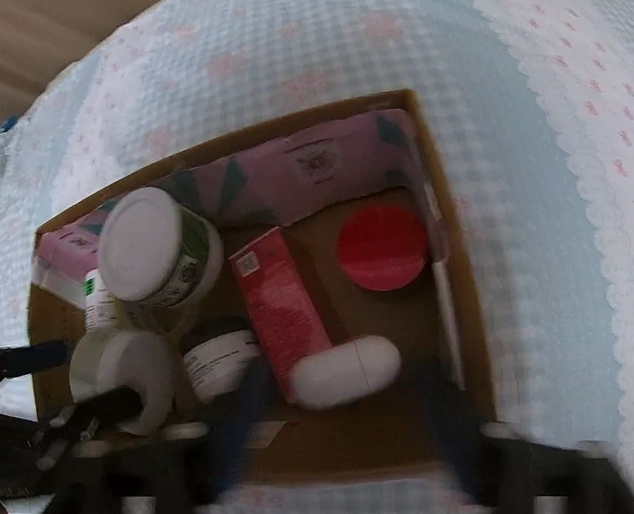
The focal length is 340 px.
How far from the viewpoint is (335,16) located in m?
0.285

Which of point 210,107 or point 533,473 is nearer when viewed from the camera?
point 533,473

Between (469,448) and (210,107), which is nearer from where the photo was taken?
(469,448)

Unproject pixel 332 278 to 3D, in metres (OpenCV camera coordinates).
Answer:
(0.010, 0.015, 0.225)

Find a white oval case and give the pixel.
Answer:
[349,372]

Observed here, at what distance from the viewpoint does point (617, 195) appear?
0.173 meters

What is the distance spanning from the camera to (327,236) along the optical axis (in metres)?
0.234

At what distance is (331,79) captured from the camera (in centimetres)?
26.4

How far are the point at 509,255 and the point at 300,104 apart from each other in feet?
0.668

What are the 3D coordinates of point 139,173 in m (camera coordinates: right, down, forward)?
(-0.110, -0.053, 0.183)

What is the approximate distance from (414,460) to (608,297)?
177 millimetres

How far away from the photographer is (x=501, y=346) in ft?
0.592

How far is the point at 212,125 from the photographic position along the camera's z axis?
0.292 meters

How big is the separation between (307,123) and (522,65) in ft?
0.706

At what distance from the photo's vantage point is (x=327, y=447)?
136 mm

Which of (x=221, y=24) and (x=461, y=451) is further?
(x=221, y=24)

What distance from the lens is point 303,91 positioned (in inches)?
10.60

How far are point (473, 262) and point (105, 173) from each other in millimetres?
396
